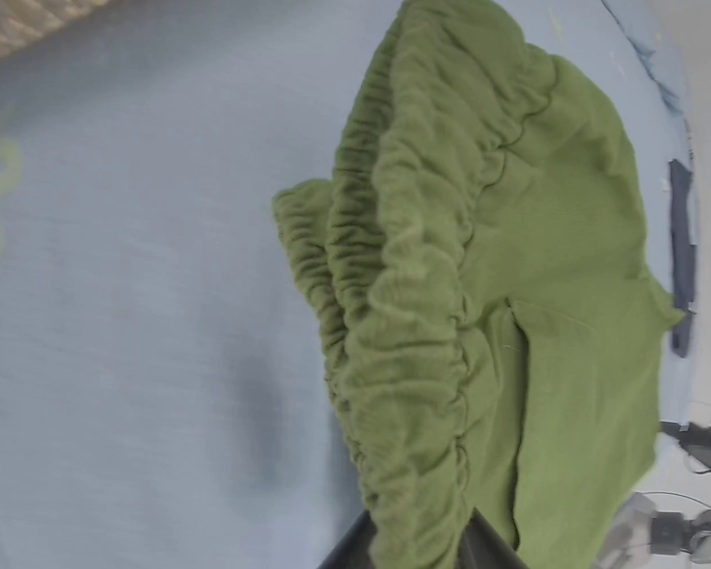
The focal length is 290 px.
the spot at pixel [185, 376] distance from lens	3.5 in
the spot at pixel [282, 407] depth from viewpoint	3.9 in
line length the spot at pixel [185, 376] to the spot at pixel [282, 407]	1.4 in
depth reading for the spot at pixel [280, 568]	3.5 in
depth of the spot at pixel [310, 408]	4.1 in
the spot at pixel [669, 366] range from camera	13.4 in
